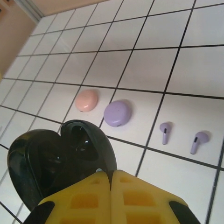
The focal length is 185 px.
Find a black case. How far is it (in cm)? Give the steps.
Location: (60, 163)
Edge pixels: (11, 179), (105, 135)
Size in pixels = √((105 - 11)² + (179 - 135)²) = 104 px
Actual size ≈ 5.1 cm
Depth = focal length × actual size / size in pixels = 185 × 5.1 / 104 = 9.1 cm
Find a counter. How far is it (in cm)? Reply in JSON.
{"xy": [191, 61], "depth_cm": 31.7}
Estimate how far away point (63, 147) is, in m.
0.10
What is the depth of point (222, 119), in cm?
25.1
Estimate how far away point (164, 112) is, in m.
0.30
